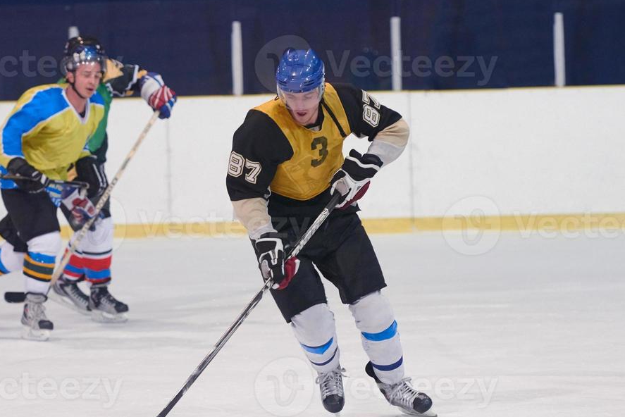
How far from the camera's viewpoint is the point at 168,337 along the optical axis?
9482mm

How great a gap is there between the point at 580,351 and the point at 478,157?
335 inches

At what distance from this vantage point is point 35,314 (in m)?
9.61

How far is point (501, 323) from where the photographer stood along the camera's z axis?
956 centimetres

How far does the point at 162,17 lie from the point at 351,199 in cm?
1200

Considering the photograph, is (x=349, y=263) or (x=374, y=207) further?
(x=374, y=207)

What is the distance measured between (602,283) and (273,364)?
375cm

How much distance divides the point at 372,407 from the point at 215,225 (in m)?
10.2

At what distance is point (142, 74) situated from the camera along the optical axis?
10775 millimetres

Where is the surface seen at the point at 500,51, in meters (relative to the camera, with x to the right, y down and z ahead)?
(1.41, -1.18, 18.20)

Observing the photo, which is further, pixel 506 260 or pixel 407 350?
pixel 506 260

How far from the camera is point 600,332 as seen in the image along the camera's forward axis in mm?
9009

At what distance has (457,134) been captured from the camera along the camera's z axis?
1678 centimetres

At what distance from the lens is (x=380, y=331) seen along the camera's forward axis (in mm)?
6444

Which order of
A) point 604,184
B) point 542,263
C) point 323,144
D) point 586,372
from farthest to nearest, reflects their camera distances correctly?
point 604,184 > point 542,263 > point 586,372 > point 323,144

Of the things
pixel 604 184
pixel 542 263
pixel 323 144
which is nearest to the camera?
pixel 323 144

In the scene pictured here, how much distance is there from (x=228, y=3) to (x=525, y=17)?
7.32ft

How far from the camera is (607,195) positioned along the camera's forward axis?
16597 mm

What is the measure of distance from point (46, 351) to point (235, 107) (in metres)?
8.11

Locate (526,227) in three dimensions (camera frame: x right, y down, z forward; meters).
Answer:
(1.48, 0.13, 16.75)

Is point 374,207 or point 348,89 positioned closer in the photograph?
point 348,89

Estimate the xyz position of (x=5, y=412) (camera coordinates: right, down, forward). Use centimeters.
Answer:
(-88, 58, 695)

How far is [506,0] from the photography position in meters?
17.9
